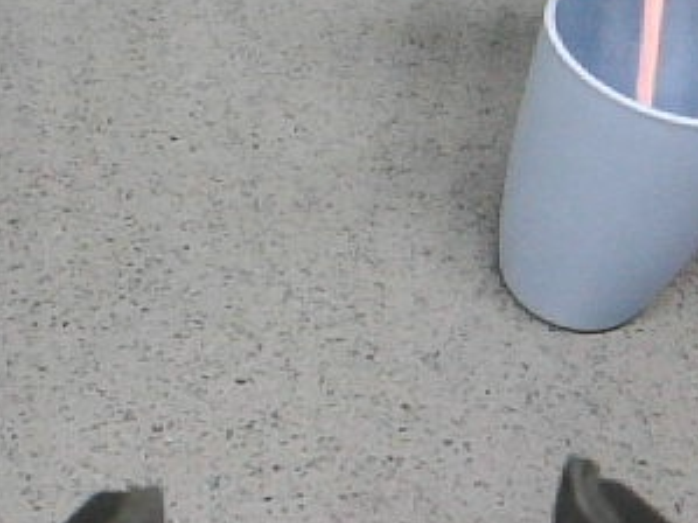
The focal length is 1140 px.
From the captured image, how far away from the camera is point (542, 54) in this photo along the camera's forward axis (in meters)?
0.34

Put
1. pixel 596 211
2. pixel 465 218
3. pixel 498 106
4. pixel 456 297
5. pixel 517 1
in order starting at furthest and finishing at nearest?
pixel 517 1 > pixel 498 106 > pixel 465 218 > pixel 456 297 > pixel 596 211

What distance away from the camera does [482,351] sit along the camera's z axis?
387 mm

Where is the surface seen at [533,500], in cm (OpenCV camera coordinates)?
(5.6, 7.3, 34.7)

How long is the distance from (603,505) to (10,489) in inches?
9.85

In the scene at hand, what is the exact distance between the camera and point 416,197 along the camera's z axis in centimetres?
43.6

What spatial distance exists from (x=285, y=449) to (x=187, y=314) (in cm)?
6.1

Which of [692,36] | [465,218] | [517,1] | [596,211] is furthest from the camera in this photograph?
[517,1]

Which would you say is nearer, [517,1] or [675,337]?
[675,337]

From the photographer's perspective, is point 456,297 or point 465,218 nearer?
point 456,297

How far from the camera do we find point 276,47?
489mm

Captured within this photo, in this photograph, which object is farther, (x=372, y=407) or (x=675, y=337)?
(x=675, y=337)

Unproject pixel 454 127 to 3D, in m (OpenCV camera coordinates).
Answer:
(0.043, -0.055, 0.470)

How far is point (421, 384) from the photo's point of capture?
37.2 centimetres

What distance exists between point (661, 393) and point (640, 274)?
1.77 inches

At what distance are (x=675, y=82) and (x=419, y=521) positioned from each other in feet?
0.56

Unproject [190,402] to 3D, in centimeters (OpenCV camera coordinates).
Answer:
(-4.9, 4.4, 35.4)

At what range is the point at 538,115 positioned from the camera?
1.143 ft

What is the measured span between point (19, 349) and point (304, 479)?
0.10 meters

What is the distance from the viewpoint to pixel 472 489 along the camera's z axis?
347mm

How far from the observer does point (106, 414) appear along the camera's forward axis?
0.35 metres

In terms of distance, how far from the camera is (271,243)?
1.336 feet

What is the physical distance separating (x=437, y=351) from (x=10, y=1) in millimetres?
242
